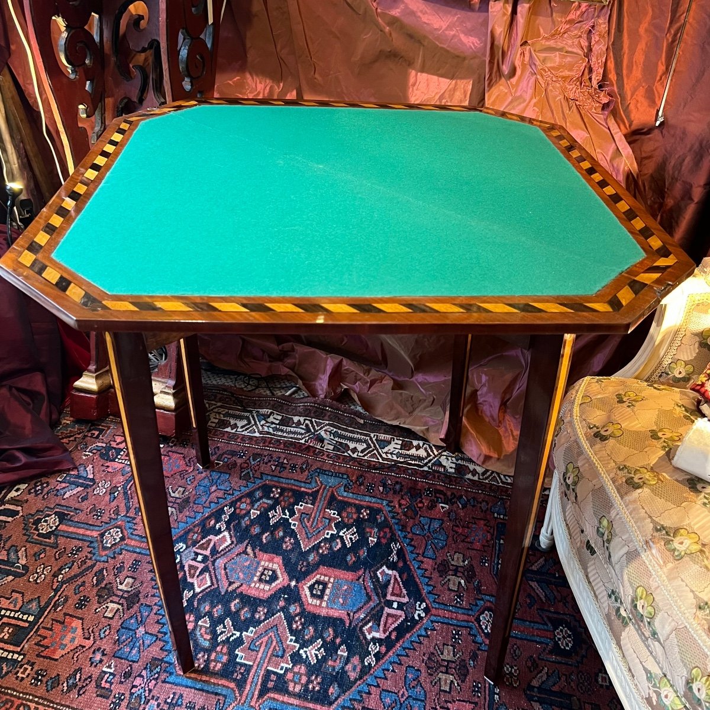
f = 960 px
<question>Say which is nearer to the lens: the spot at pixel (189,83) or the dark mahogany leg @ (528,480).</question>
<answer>That would be the dark mahogany leg @ (528,480).</answer>
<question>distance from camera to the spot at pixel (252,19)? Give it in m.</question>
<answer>Depth: 2.30 m.</answer>
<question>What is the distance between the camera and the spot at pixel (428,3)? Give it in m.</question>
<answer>Looks like 2.19 m.</answer>
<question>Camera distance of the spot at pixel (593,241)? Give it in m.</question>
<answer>Around 1.51 m.</answer>
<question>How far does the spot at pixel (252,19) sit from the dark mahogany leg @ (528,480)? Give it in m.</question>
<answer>Looks like 1.35 m.</answer>
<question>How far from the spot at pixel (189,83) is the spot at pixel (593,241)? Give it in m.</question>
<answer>My estimate is 1.07 m.</answer>
